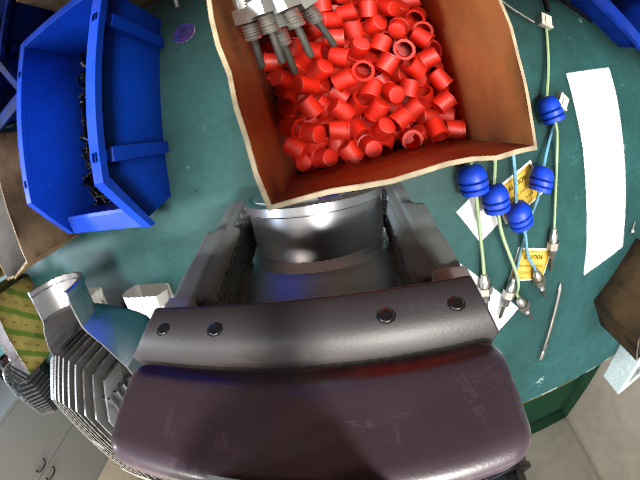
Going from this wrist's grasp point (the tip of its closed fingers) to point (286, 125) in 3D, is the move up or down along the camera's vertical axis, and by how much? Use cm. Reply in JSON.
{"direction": "up", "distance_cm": 4.5}

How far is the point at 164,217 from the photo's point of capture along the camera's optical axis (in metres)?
0.19

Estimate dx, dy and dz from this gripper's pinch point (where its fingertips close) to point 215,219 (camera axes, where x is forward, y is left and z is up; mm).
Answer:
(40, 76, -1)

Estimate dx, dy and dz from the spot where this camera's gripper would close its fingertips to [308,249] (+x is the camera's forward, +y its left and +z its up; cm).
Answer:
(-2.8, 0.3, -2.1)

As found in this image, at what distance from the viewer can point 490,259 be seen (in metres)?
0.20

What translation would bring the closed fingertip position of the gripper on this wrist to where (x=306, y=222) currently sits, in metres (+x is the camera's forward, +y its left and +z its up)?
(-0.033, 0.004, -0.009)

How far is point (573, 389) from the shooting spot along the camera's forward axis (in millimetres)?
1588

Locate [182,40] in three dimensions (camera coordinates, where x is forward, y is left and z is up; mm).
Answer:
(143, 101, 146)

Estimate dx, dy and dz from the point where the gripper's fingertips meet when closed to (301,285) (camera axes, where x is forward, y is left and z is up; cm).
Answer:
(-3.1, 0.6, -3.7)

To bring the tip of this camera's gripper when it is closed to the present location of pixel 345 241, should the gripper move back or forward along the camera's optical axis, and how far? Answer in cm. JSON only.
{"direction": "back", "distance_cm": 2.7}

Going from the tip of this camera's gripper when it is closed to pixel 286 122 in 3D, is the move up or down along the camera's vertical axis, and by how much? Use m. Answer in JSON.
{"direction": "up", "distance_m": 0.047}

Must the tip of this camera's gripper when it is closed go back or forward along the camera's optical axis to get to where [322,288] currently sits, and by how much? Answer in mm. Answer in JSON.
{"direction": "back", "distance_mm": 34}

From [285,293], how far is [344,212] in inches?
1.78

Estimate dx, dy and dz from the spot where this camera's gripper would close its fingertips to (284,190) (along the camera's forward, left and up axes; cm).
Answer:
(-3.1, 1.4, 0.6)

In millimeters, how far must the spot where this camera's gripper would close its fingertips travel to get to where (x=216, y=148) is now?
88

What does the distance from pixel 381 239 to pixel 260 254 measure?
6.6 centimetres

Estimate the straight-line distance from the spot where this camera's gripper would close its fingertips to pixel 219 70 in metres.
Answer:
0.12

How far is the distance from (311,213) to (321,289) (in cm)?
3.3

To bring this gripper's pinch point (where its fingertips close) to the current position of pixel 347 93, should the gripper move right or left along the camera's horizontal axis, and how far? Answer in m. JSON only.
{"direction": "right", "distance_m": 0.018}

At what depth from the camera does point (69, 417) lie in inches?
4.83
